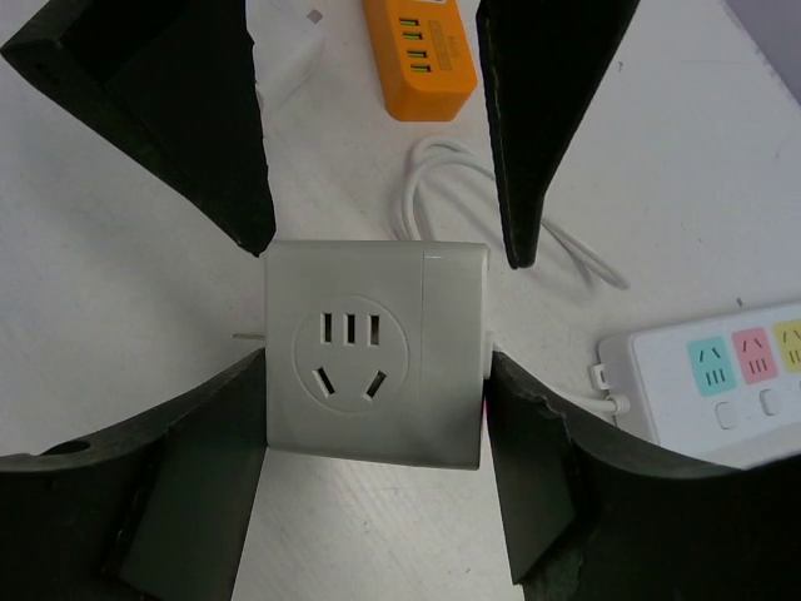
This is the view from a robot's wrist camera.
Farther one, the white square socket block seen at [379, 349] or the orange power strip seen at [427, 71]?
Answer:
The orange power strip.
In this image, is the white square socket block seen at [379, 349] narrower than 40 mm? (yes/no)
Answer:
No.
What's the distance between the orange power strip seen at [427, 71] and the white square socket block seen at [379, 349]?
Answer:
Around 21.7 cm.
